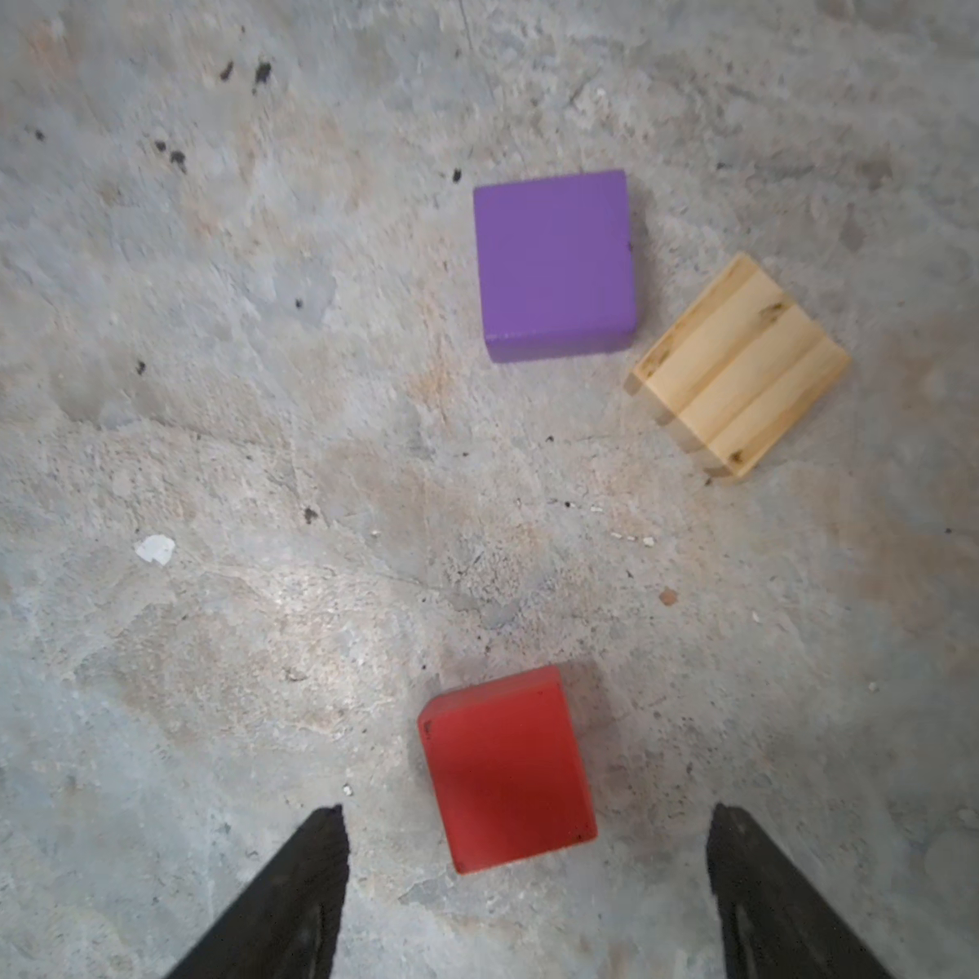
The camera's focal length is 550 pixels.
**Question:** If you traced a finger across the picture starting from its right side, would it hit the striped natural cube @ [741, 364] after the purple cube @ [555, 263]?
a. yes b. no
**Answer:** b

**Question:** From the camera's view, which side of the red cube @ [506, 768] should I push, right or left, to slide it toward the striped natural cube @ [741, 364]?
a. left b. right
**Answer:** a

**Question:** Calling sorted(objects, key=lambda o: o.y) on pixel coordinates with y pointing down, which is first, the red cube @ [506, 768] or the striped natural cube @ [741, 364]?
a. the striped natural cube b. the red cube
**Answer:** a

